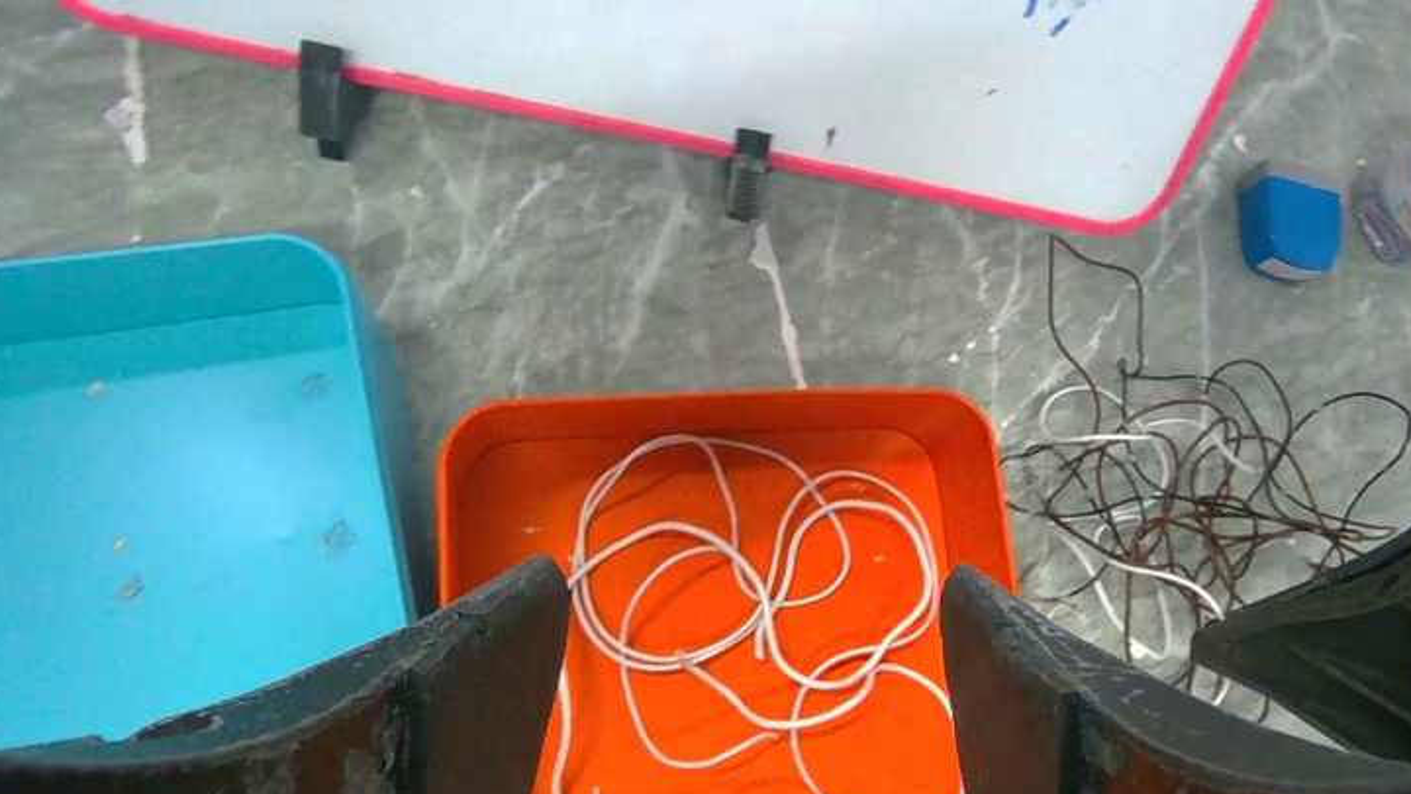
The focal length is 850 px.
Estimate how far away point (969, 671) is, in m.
0.12
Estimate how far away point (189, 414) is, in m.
0.29
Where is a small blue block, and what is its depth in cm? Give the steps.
Position in the image: (1286, 195)
Edge pixels: (1239, 221), (1343, 221)
Size in the image = 1343 - 1239 = 104 px
Actual size: about 4.8 cm
Distance from the camera = focal length * actual size / size in the image = 850 * 4.8 / 104 = 39.2 cm
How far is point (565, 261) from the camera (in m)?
0.33
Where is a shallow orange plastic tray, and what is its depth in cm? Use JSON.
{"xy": [530, 449], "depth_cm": 31.0}
